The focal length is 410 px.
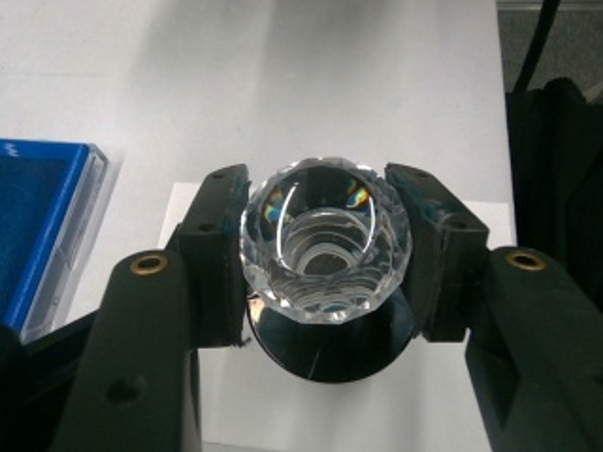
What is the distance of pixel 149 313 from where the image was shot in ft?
0.21

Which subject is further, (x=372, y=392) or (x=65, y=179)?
(x=65, y=179)

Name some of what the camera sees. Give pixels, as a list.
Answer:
- faceted clear crystal knob [325,242]

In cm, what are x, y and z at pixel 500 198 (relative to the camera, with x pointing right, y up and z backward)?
(8.4, 1.2, -17.4)

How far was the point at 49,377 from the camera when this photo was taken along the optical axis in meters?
0.07

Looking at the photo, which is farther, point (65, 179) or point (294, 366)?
point (65, 179)

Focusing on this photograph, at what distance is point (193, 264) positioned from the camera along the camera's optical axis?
0.08m

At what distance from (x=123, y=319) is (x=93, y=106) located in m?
0.19

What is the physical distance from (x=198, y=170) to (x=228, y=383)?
0.317ft

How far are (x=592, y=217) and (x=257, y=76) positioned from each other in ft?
0.62

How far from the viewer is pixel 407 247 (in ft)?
0.30

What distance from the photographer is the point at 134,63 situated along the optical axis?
0.734ft

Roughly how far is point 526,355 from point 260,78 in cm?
18.6

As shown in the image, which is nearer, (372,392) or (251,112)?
(372,392)

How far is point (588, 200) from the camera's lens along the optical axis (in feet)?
0.72

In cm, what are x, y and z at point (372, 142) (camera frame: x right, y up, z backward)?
(3.3, 3.9, -19.0)

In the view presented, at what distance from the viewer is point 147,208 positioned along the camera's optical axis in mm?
187

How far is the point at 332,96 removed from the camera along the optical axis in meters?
0.20
